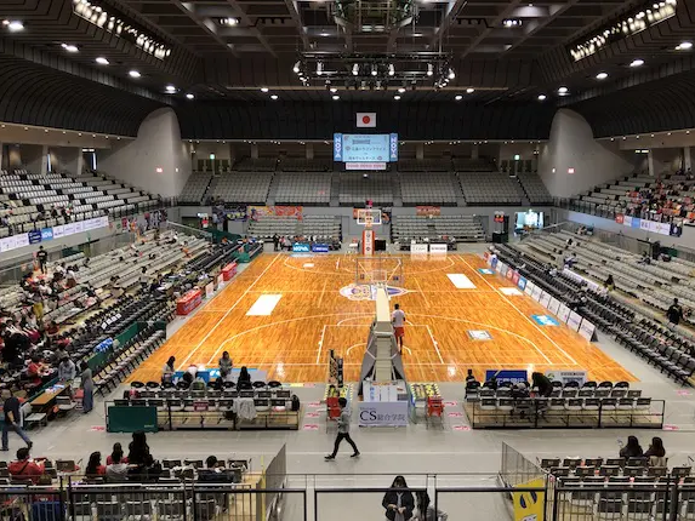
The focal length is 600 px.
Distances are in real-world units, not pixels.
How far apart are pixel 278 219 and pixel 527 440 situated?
37068 mm

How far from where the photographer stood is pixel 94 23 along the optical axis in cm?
2114

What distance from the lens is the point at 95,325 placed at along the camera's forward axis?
68.5ft

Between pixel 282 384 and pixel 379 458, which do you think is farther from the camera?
pixel 282 384

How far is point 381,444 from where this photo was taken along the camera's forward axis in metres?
13.2

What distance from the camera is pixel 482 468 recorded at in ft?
39.1

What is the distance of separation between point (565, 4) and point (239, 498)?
2025cm

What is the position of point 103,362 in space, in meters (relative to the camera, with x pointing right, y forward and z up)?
(-7.17, 17.74, -3.02)

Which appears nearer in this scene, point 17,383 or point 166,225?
point 17,383

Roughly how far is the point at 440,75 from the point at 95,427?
1749cm

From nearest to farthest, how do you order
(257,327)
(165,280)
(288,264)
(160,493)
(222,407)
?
(160,493)
(222,407)
(257,327)
(165,280)
(288,264)

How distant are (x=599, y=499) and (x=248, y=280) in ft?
88.2

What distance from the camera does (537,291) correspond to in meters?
27.7

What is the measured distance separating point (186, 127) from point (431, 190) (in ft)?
68.6

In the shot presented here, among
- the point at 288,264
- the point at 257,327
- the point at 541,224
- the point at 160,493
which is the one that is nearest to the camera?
the point at 160,493

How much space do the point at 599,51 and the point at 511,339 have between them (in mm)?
13860

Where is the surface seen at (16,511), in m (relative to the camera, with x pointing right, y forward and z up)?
(-4.15, 7.59, -3.16)

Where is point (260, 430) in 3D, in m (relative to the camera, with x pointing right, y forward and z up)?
(-2.06, 14.15, -4.03)

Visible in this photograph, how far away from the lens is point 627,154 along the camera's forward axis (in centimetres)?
4583

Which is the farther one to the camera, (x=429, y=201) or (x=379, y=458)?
(x=429, y=201)

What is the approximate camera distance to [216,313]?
25.9m

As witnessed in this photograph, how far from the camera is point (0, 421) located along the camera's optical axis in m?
14.1

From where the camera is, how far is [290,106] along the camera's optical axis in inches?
1853
